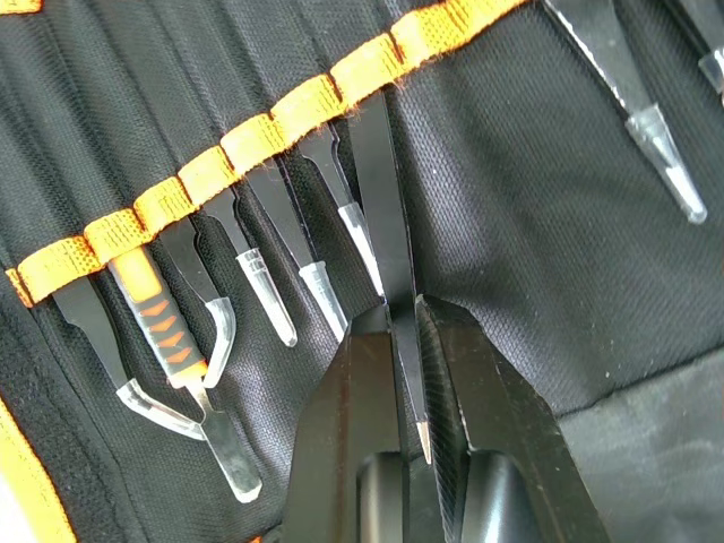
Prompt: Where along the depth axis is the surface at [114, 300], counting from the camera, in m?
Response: Somewhere near 0.117 meters.

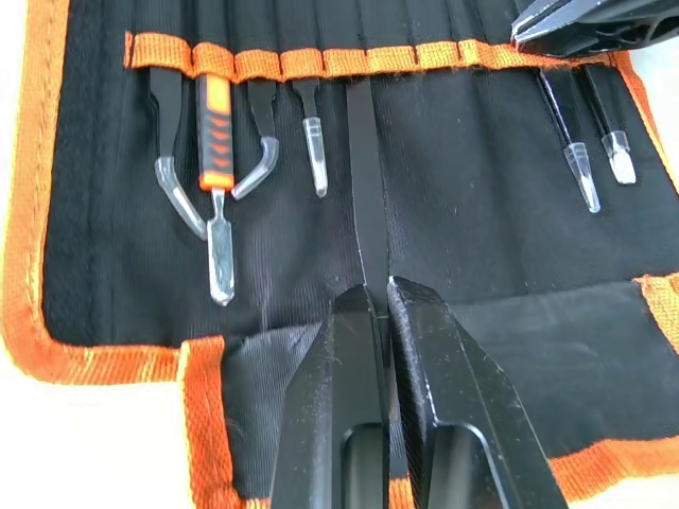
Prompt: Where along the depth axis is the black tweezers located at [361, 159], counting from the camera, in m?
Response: Somewhere near 0.140 meters.

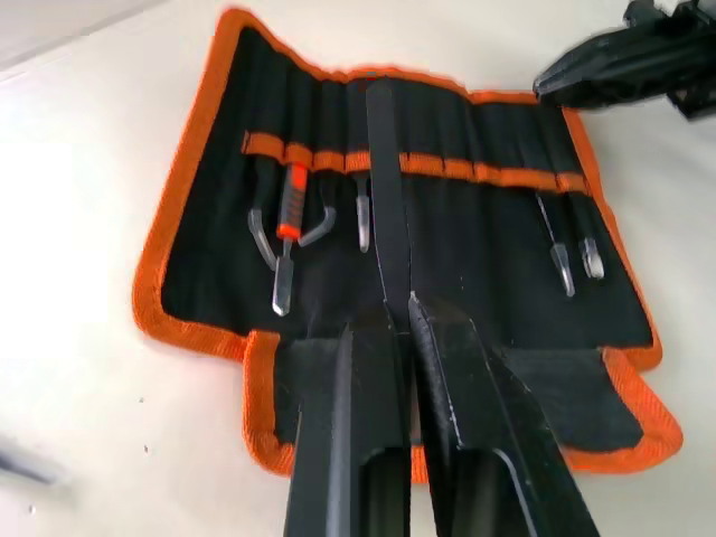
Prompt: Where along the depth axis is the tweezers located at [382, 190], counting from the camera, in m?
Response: Somewhere near 0.114 meters.

